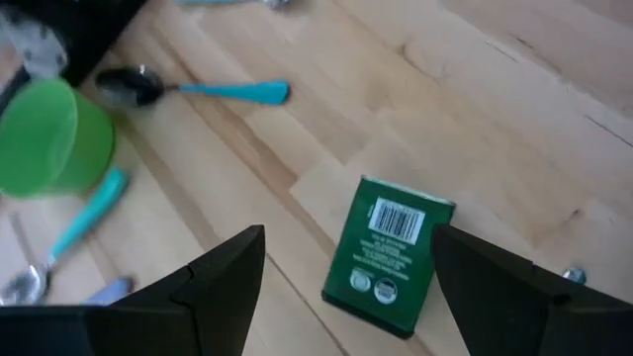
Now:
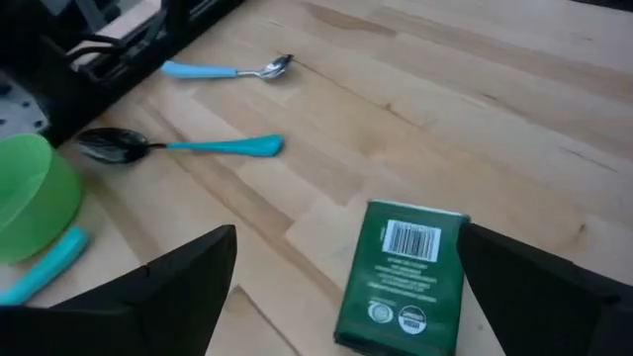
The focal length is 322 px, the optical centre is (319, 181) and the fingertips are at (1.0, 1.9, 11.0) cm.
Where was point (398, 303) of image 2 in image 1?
[376, 276]
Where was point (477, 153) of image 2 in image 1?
[489, 117]
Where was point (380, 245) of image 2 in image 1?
[367, 221]
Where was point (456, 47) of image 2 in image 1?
out of view
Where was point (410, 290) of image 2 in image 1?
[388, 266]
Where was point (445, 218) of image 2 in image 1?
[430, 203]
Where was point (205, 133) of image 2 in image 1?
[214, 72]
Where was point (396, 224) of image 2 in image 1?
[384, 204]
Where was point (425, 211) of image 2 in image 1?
[413, 194]
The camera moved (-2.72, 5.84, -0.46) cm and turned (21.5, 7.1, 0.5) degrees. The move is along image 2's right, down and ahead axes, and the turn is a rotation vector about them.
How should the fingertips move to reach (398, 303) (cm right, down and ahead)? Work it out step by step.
In image 1: (376, 276)
Lens distortion: small
With the camera's turn undone = (376, 276) rotated by (-21.5, -7.1, -0.5) degrees = (344, 428)
Parallax in y = 428 - 303 = 125 px
Pixels from centre = 428 - 181 = 247 px
Depth = (focal length * move down - pixels from centre * move ahead) / parallax = (322 * 5.84 - 247 * (-0.46)) / 125 = (1880.48 - (-113.62)) / 125 = 1994.1 / 125 = 16.0 cm
Right of the camera = (x - centre x) * depth / focal length = (398 - 319) * 16.0 / 322 = 3.9 cm
Down from the camera = (y - centre y) * depth / focal length = (303 - 181) * 16.0 / 322 = 6.1 cm
Offset = (right, down, depth) - fingertips = (3.9, 6.1, 16.0) - (1.0, 1.9, 11.0) = (2.9, 4.2, 5.0) cm
Between the fingers? no
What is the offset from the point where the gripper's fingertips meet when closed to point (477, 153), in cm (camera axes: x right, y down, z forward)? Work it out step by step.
In image 1: (489, 117)
Lens distortion: small
With the camera's turn undone = (489, 117) rotated by (-21.5, -7.1, -0.5) degrees = (440, 238)
Parallax in y = 238 - 153 = 85 px
Pixels from centre = 238 - 181 = 57 px
Depth = (focal length * move down - pixels from centre * move ahead) / parallax = (322 * 5.84 - 57 * (-0.46)) / 85 = (1880.48 - (-26.22)) / 85 = 1906.7 / 85 = 22.4 cm
Right of the camera = (x - centre x) * depth / focal length = (477 - 319) * 22.4 / 322 = 11.0 cm
Down from the camera = (y - centre y) * depth / focal length = (153 - 181) * 22.4 / 322 = -1.9 cm
Offset = (right, down, depth) - fingertips = (11.0, -1.9, 22.4) - (1.0, 1.9, 11.0) = (10.0, -3.8, 11.4) cm
Between the fingers? no
